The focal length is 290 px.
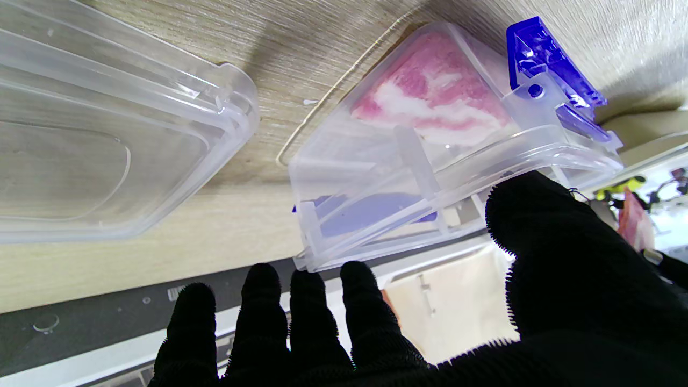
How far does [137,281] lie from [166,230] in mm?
174

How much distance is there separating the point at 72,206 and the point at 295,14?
0.515 ft

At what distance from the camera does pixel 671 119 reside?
0.314 metres

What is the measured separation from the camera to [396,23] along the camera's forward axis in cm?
11.1

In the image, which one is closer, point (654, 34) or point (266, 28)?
point (266, 28)

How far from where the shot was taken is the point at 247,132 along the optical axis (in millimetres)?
144

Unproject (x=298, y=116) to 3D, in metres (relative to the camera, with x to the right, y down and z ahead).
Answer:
(-0.017, -0.039, 0.146)

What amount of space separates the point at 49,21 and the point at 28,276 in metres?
0.254

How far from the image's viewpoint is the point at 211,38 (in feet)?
0.309

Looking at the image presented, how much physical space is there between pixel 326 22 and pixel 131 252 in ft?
0.831

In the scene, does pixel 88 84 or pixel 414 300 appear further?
pixel 414 300

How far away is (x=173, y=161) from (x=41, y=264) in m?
0.172

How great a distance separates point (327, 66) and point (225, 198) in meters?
0.128

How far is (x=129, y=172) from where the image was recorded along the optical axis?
146 millimetres

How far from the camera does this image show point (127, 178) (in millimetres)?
150

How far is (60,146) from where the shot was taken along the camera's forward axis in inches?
4.57

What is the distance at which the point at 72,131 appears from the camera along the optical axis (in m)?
0.111

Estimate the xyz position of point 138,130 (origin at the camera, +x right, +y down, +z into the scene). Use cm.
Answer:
(-8.0, -2.7, 12.0)

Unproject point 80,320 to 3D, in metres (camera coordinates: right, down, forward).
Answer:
(-0.290, 0.144, 0.334)

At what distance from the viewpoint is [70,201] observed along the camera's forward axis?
0.505 feet

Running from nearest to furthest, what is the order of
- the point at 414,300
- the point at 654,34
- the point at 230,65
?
the point at 230,65
the point at 654,34
the point at 414,300

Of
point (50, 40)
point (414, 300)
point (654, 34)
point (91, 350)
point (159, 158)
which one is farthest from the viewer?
point (414, 300)

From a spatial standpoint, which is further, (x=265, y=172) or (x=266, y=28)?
(x=265, y=172)
